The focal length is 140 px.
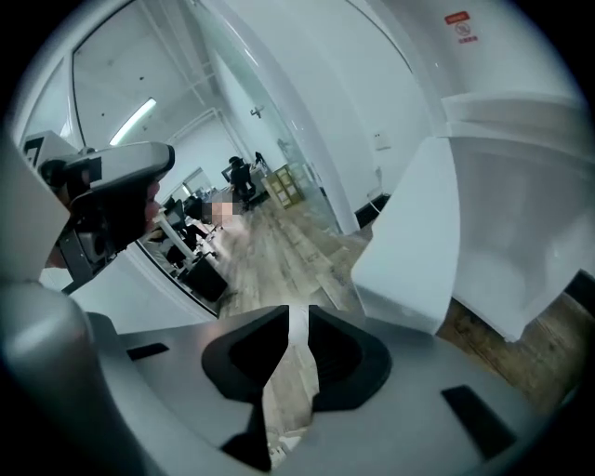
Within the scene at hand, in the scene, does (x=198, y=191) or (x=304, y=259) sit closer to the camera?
(x=304, y=259)

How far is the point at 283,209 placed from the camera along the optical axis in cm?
177.6

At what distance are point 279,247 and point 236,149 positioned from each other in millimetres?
3746

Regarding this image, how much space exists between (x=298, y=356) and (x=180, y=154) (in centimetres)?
491.9

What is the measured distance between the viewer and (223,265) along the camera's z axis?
52.36 inches

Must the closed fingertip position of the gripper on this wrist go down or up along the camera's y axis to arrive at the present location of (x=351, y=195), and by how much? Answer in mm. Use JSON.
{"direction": "up", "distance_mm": 251}

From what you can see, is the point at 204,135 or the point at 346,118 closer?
the point at 346,118

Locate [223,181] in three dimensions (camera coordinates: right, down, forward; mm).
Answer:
(-2083, -1555, 3543)

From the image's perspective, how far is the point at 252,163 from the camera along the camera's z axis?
352.7 centimetres

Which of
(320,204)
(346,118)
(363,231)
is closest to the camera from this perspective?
(346,118)

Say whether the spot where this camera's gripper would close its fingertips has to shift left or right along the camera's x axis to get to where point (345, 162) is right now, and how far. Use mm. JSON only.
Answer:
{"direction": "right", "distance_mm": 217}

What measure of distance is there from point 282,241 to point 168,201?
65.83 inches

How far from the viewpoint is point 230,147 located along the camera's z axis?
3280 mm

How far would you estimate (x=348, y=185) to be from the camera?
61.1 centimetres

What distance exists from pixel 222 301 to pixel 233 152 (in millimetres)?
3976

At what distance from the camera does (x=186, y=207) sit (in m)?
2.469

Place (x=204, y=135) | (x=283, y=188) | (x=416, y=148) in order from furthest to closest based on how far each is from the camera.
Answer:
(x=204, y=135) → (x=283, y=188) → (x=416, y=148)

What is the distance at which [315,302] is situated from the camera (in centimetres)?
51.7

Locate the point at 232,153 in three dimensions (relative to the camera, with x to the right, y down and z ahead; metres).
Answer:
(-1.801, -2.310, 3.376)

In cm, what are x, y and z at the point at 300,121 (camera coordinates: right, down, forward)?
(1.1, -45.6, 46.3)

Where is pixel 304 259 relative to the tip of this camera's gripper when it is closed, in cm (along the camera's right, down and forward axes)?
(4.3, 7.1, 65.4)

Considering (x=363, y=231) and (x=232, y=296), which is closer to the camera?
(x=363, y=231)

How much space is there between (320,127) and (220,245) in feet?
6.907

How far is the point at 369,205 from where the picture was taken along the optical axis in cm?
67.1

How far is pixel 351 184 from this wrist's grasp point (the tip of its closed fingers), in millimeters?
644

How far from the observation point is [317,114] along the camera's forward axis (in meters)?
0.461

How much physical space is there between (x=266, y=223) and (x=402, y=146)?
4.858 ft
